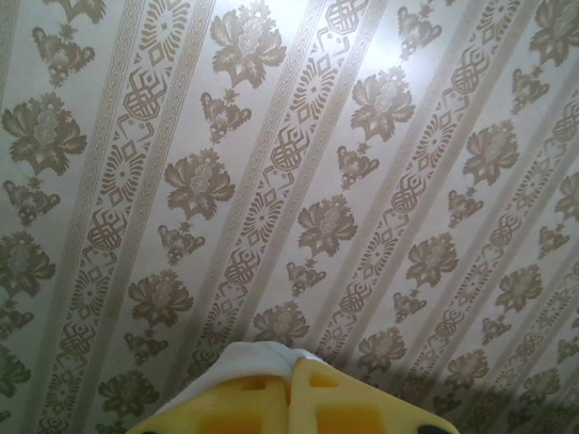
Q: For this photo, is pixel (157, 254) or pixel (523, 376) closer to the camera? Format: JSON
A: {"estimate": "pixel (157, 254)"}
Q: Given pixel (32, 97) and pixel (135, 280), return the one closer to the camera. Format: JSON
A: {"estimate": "pixel (32, 97)"}
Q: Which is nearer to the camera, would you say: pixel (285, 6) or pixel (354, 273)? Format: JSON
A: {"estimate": "pixel (285, 6)"}
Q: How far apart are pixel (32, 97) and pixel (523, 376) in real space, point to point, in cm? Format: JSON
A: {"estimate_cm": 69.5}
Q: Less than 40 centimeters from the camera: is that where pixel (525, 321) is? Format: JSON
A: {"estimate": false}
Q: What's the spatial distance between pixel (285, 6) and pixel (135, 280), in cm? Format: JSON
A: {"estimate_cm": 30.0}
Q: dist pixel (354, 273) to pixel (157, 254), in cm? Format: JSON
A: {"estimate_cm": 21.8}
